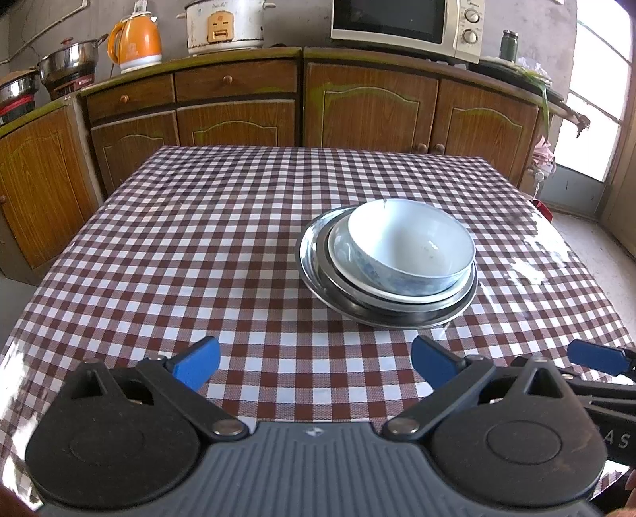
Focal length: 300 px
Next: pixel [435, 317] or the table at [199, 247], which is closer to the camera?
Pixel [435, 317] is nearer.

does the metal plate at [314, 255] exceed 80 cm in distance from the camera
no

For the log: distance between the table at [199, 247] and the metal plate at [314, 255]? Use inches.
6.6 in or so.

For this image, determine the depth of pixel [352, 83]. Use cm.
Maybe 68.3 cm.

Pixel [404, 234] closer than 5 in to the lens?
no

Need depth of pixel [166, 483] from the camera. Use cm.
About 4.0 cm from the camera.

